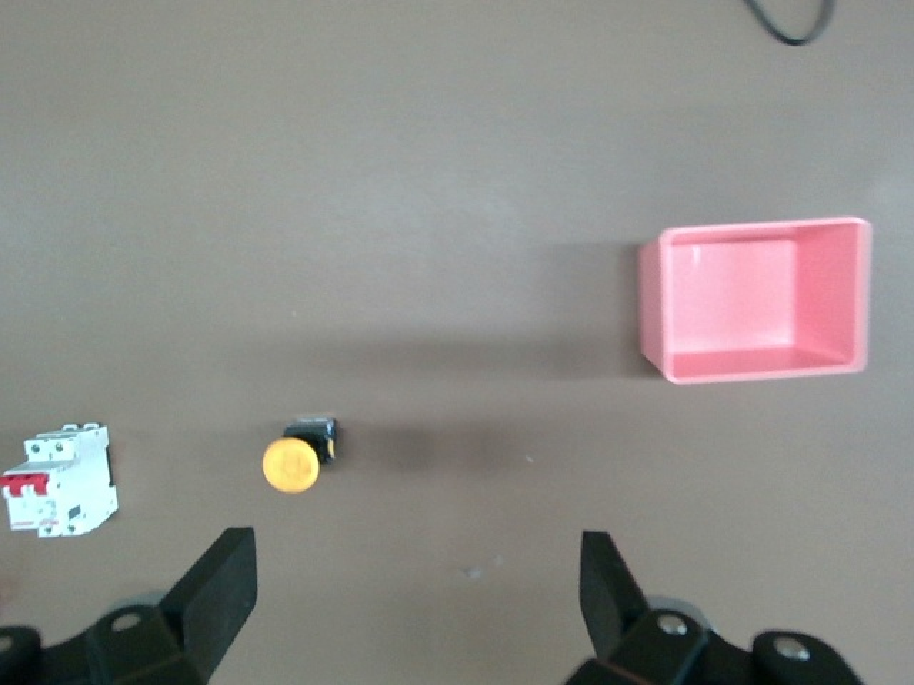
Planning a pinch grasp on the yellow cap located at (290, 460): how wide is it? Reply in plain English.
The width of the yellow cap located at (290, 460) is 3.9 cm.

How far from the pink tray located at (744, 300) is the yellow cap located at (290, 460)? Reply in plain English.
The direct distance between the yellow cap located at (290, 460) and the pink tray located at (744, 300) works out to 37.8 cm.

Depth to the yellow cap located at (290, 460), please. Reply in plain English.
The distance from the camera to the yellow cap located at (290, 460) is 38.2 cm.

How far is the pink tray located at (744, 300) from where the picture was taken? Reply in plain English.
Measured from the camera, the pink tray located at (744, 300) is 45.4 cm away.

